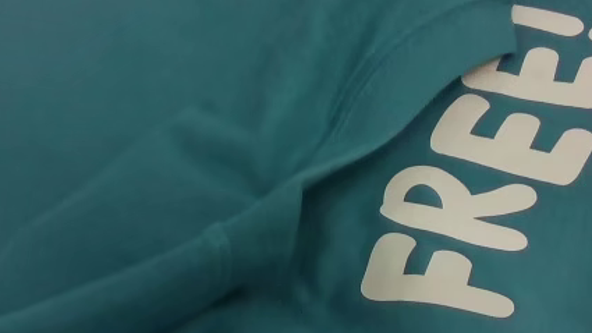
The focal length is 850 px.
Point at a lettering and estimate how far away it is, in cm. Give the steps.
Location: (492, 155)
Endpoints: (441, 118), (583, 164)
Size in the image = √((583 - 441)² + (164 - 118)²) = 149 px
True size ≈ 5.1 cm
Distance from the camera = focal length × true size / size in the image = 850 × 5.1 / 149 = 29.1 cm
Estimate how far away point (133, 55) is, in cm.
34.3
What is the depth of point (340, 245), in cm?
27.7
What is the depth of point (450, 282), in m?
0.263
